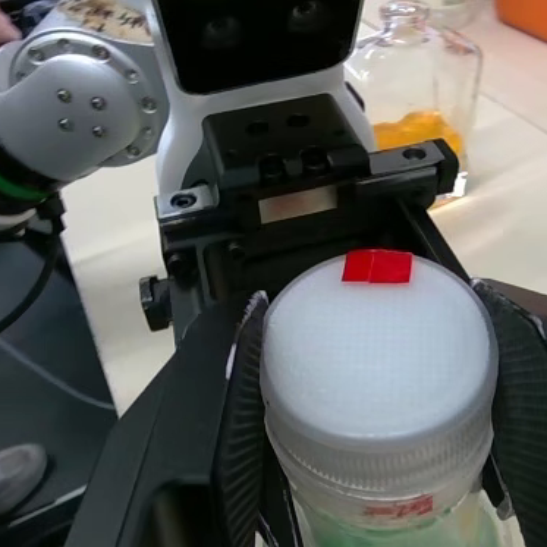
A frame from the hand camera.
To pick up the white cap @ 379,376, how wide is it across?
approximately 3.4 cm
